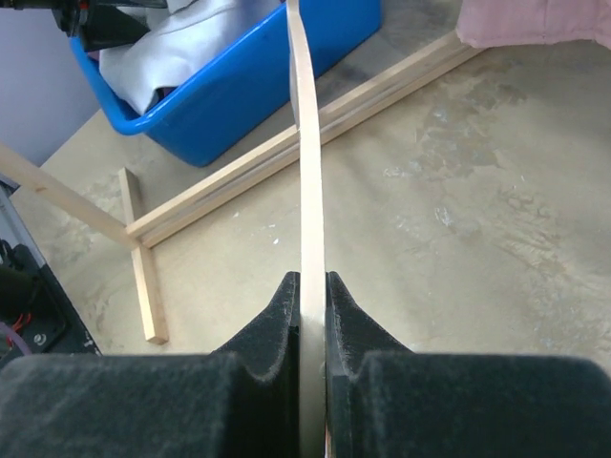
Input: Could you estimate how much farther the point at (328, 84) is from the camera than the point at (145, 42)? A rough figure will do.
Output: From the viewpoint, the point at (328, 84) is farther than the point at (145, 42) by approximately 96 mm.
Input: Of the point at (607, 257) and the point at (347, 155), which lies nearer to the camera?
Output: Of the point at (607, 257) and the point at (347, 155), the shallower in depth is the point at (607, 257).
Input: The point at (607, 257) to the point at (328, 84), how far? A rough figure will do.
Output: In the real scene, the point at (607, 257) and the point at (328, 84) are separated by 381 mm, point to point.
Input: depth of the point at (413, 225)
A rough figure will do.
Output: The distance from the camera to the point at (413, 225) comes out to 417 mm.
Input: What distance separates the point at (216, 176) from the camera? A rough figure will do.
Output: The point at (216, 176) is at a depth of 486 mm.
